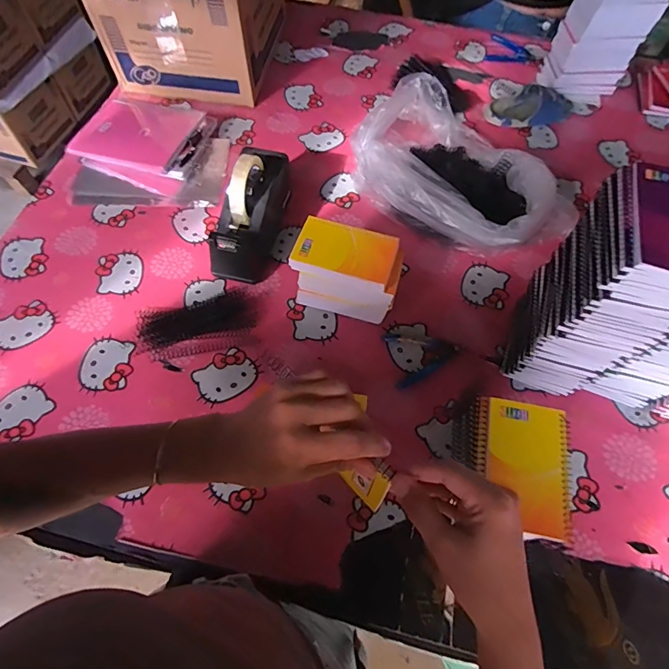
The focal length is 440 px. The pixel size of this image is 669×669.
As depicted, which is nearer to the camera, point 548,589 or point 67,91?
point 548,589

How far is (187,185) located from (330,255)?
0.42m

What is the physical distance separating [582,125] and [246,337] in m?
0.82

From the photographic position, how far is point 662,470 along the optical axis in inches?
22.45

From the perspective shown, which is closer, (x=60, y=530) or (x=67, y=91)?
(x=60, y=530)

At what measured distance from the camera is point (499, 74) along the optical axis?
0.99 metres

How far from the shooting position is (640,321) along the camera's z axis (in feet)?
1.43

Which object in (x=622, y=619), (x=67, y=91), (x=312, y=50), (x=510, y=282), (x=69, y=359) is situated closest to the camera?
(x=622, y=619)

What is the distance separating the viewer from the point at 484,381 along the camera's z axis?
621 mm

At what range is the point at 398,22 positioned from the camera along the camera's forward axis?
1.07 meters

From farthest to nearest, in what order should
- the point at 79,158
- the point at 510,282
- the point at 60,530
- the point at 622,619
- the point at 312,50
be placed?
the point at 312,50, the point at 79,158, the point at 510,282, the point at 60,530, the point at 622,619

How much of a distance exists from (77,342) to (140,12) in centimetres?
60.6

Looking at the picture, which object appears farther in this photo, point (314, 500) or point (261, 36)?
point (261, 36)

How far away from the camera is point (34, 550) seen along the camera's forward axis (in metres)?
0.51

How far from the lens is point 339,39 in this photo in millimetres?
1027

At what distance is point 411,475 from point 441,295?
16.36 inches

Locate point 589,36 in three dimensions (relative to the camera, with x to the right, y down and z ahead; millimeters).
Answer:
(491, -575, 841)

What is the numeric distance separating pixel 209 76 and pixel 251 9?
0.14 meters

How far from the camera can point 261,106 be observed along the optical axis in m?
0.90

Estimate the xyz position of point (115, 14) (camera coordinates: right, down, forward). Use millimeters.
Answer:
(-394, -576, 786)

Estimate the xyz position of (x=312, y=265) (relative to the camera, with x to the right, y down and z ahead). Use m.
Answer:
(-0.029, -0.091, 0.576)

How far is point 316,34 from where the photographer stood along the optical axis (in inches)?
41.82

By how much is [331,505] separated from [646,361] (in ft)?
1.33
